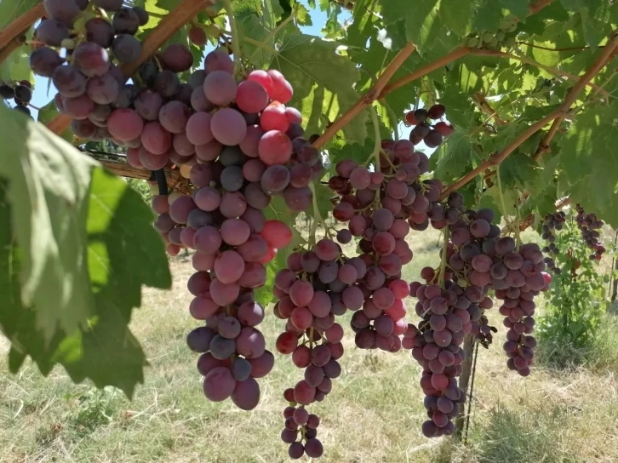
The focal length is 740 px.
1. Less than 0.4 m from the camera: is that where the grape leaf near (x=320, y=82) is? True or false?
false
2. Determine the additional camera distance of the hanging grape bunch near (x=314, y=332) over the grape bunch near (x=231, y=212). (Unit: metres)
0.168
3. camera distance: the spot at (x=294, y=199) less than the spot at (x=445, y=318)? True or false?
true
4. How much farther off is the spot at (x=465, y=256) than the spot at (x=47, y=250)? (Unit: metres)
0.401
5. Distance of the grape stem near (x=502, y=199) from camera < 1.4 m? True or false?
true
